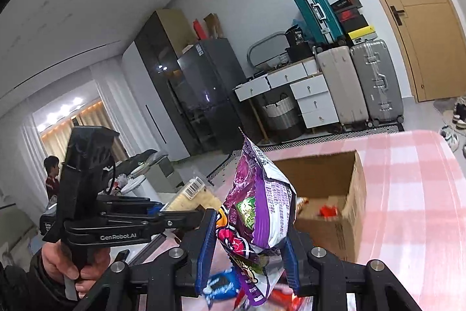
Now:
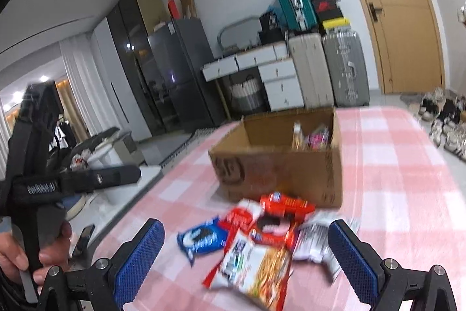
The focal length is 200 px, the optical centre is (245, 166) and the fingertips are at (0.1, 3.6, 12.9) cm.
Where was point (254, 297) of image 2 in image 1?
out of view
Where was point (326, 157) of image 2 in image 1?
[336, 226]
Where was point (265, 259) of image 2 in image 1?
out of view
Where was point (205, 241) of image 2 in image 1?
[222, 290]
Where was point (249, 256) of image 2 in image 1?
out of view
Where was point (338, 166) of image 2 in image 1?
[350, 230]
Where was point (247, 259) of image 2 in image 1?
out of view
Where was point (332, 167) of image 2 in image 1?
[343, 234]
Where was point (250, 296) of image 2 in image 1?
out of view
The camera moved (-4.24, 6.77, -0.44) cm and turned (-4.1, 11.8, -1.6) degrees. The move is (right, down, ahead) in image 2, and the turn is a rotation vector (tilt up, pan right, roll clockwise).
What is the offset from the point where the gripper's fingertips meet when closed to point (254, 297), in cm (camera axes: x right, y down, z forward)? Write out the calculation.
Match in image 1: out of view, so can't triangulate
Depth by eye ≈ 18.8 cm
Right of the camera ≈ 1.1 cm
Down from the camera ≈ 14.6 cm
Offset = (right, down, depth) - fingertips = (1.1, 14.6, 18.8) - (0.1, 3.6, 12.9) = (1.0, 11.0, 5.9) cm
If I closed now, would that point be between the fingertips? no
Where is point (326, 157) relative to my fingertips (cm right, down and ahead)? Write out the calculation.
Match in image 1: (336, 226)
Lens distortion: too large to triangulate
Depth by eye ≈ 24.6 cm
Right of the camera ≈ 10.5 cm
Down from the camera ≈ -1.2 cm
Offset = (right, down, depth) - fingertips = (10.5, -1.2, 24.6) - (0.1, 3.6, 12.9) = (10.4, -4.8, 11.7) cm
If I closed now, would that point be between the fingertips? no
